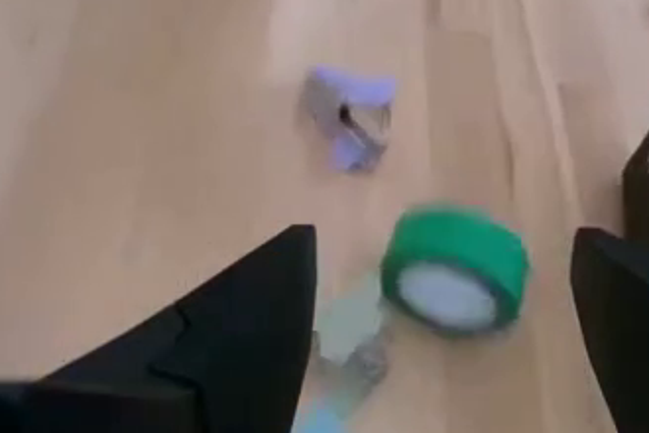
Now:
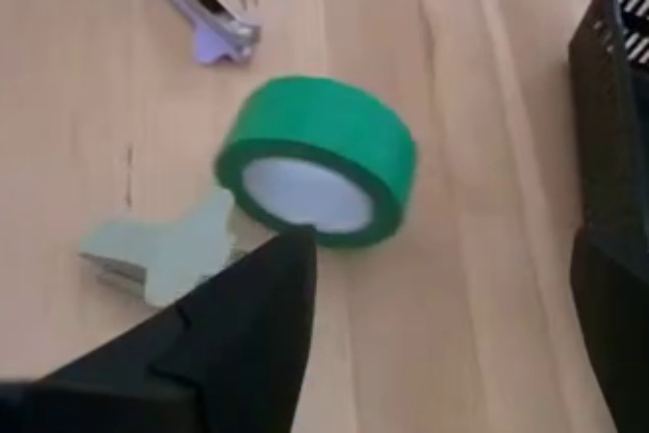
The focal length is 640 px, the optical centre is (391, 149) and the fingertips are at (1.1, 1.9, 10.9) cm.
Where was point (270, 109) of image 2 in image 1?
[422, 229]
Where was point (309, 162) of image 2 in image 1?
[451, 271]
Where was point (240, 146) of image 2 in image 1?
[399, 254]
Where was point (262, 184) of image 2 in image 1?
[413, 283]
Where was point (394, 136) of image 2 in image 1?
[514, 256]
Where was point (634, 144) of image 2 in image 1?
out of view
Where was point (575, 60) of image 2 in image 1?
[628, 182]
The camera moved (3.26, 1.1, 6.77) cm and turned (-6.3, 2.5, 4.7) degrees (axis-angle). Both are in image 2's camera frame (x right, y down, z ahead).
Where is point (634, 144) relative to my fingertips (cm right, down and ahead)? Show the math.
In image 1: out of view, so can't triangulate
Depth by eye ~ 24.0 cm
Right of the camera = (x - centre x) * depth / focal length = (634 - 391) * 24.0 / 640 = 9.1 cm
Down from the camera = (y - centre y) * depth / focal length = (144 - 149) * 24.0 / 640 = -0.2 cm
From the fingertips = (right, down, depth) - fingertips = (9.1, -0.2, 24.0) - (1.1, 1.9, 10.9) = (8.0, -2.1, 13.1) cm
Between the fingers? no
